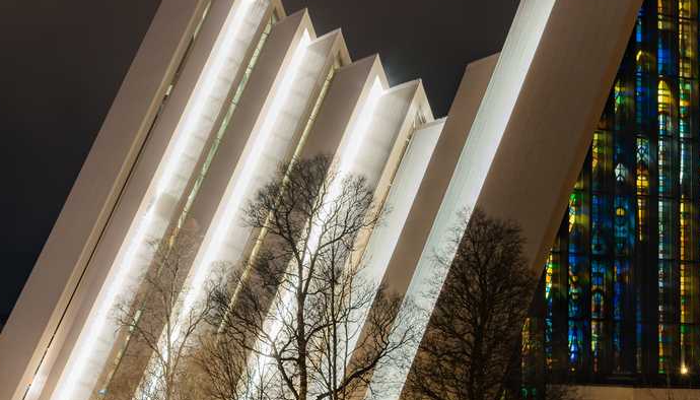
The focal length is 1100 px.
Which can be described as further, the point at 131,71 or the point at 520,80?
the point at 131,71

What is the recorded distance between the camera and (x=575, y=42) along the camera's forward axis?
2998cm

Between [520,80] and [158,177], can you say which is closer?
[520,80]

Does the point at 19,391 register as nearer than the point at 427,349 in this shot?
No

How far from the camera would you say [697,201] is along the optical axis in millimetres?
31171

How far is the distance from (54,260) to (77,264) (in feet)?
8.64

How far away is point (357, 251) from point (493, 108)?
7523mm

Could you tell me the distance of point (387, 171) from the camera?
4054 cm

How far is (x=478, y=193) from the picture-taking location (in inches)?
1218

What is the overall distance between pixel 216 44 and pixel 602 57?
2094 centimetres

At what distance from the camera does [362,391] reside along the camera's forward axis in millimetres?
30542

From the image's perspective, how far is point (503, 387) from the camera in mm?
25962

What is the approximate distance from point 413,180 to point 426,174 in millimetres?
4689

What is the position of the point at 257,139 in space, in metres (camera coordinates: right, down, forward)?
(-3.59, -2.33, 42.25)

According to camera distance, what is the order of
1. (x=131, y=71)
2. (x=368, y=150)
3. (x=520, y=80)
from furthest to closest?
1. (x=131, y=71)
2. (x=368, y=150)
3. (x=520, y=80)

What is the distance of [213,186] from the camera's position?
40343 mm

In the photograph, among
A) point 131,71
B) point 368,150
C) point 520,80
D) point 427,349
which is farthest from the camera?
point 131,71

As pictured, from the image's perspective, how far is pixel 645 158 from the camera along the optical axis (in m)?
30.3

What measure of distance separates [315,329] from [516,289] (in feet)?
15.9

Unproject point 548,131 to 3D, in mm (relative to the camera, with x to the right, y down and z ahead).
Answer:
(5177, -1787, 29081)

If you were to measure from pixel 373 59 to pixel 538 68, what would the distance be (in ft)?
38.7

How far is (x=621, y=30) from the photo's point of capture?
2888 cm

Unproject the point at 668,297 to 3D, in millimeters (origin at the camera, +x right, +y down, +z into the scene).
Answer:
(8576, 2651, 30083)
